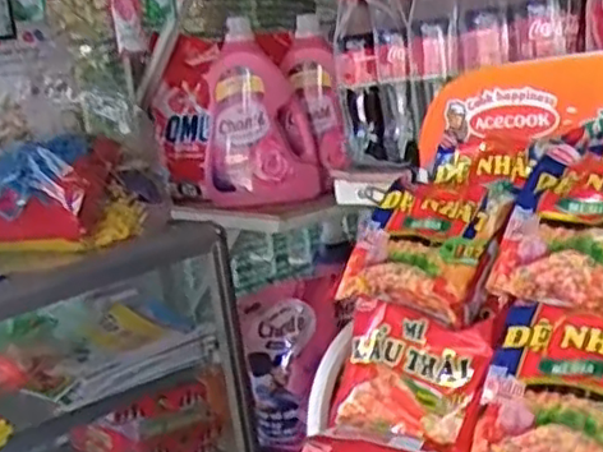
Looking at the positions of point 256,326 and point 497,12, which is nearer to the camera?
point 497,12

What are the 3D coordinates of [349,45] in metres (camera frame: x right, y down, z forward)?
(0.051, -0.194, 0.856)

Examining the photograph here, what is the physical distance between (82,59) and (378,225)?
858 millimetres

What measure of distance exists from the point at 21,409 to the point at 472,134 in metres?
0.784

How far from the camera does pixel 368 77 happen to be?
34.05 inches

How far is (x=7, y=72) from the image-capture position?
1.343m

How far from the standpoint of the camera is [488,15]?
0.717 metres

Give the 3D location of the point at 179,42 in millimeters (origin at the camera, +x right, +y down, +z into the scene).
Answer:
(-264, -397, 1738)

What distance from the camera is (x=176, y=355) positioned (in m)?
1.314

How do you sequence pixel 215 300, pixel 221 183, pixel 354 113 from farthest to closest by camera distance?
1. pixel 221 183
2. pixel 215 300
3. pixel 354 113

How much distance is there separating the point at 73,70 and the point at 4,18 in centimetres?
29.1

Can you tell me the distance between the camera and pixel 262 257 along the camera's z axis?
2.527 meters

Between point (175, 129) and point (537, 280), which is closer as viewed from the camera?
point (537, 280)

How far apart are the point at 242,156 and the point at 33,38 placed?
1.630 feet

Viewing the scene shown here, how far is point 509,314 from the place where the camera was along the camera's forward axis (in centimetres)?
53.2

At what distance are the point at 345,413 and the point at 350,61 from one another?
1.348 ft

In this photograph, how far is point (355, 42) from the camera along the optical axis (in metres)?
0.858

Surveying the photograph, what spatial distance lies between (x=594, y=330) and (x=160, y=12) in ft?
2.832

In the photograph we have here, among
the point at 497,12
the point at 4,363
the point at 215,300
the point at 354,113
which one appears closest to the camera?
the point at 497,12

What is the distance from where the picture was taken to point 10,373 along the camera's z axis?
3.993 ft

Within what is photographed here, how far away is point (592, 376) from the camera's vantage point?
474mm

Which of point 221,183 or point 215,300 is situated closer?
point 215,300

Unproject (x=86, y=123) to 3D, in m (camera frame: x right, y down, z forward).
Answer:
(-0.369, -0.177, 1.382)
